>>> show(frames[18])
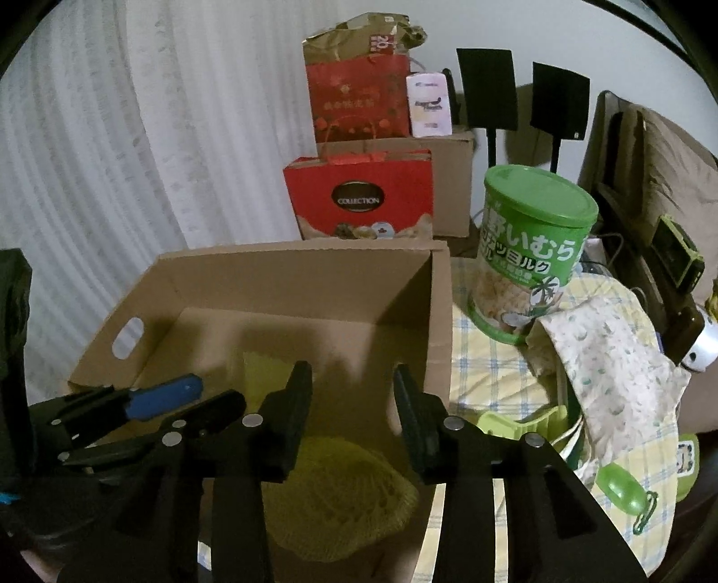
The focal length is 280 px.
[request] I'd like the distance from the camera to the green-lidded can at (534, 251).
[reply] 16.5 cm
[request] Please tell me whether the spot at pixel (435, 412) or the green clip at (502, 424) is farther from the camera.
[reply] the green clip at (502, 424)
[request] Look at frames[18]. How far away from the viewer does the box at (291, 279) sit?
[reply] 26.6 cm
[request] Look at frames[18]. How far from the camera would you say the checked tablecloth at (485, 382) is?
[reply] 21.5 cm
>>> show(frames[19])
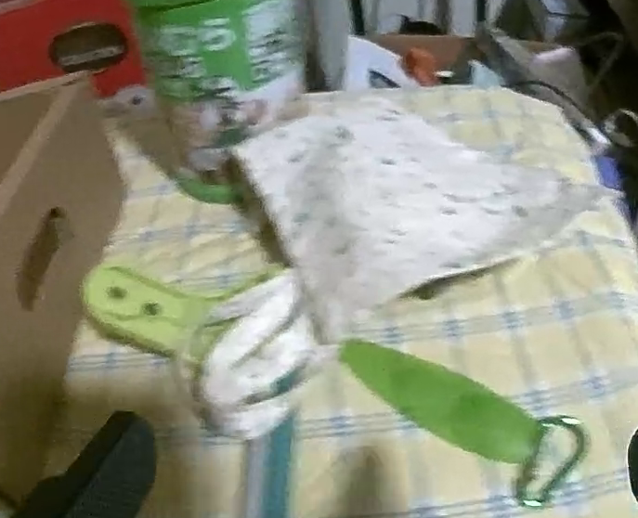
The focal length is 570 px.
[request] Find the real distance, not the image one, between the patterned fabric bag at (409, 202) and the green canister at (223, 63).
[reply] 12.7 cm
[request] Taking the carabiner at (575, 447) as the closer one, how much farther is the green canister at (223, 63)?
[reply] 7.8 cm
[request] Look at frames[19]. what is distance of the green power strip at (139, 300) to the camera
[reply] 27.1 cm
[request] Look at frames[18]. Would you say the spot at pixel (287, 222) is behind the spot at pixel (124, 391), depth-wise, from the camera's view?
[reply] yes
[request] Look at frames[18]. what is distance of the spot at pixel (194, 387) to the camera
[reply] 15.7 cm
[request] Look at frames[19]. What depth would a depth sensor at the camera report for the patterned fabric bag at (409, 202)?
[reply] 26.7 cm
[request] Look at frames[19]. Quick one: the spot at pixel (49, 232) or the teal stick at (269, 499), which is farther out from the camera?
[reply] the spot at pixel (49, 232)
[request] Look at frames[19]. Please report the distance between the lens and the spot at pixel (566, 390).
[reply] 23.8 cm
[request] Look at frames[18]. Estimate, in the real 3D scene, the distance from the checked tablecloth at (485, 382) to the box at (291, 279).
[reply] 20.6 cm
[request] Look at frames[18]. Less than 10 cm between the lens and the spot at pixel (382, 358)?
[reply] no
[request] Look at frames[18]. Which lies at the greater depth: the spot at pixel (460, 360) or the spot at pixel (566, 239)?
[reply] the spot at pixel (460, 360)
